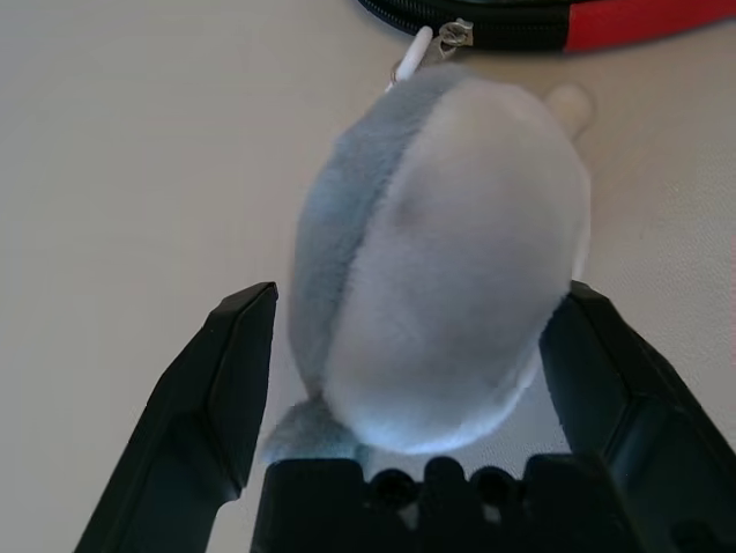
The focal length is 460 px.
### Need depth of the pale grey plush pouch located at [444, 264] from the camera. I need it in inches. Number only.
3.7

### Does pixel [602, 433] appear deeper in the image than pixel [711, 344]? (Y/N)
N

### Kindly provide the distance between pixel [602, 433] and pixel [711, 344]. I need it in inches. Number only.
2.0

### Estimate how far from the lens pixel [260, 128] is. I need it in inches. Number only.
6.6

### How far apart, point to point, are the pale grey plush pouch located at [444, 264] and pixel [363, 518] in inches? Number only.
2.0

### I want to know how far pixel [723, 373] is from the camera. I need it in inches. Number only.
4.2

